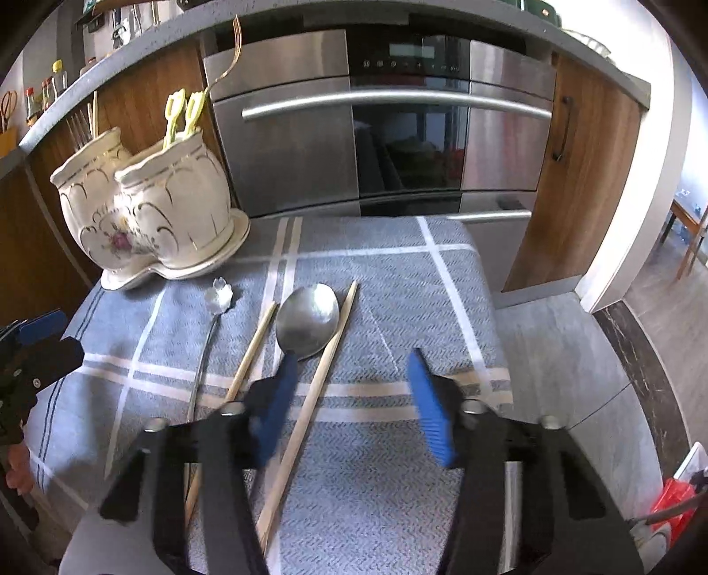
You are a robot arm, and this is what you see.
Between the surface at (x=218, y=193) and the surface at (x=334, y=517), what's closest to the camera?
Options: the surface at (x=334, y=517) | the surface at (x=218, y=193)
-> the surface at (x=334, y=517)
Depth estimate for the surface at (x=346, y=150), please.
Options: 663 mm | 377 mm
-> 377 mm
Need depth of the surface at (x=415, y=416) from the camera.
Options: 127 mm | 442 mm | 237 mm
-> 127 mm
Between the surface at (x=354, y=480) and the surface at (x=207, y=433), what's closest to the camera?
Options: the surface at (x=207, y=433) | the surface at (x=354, y=480)
-> the surface at (x=207, y=433)
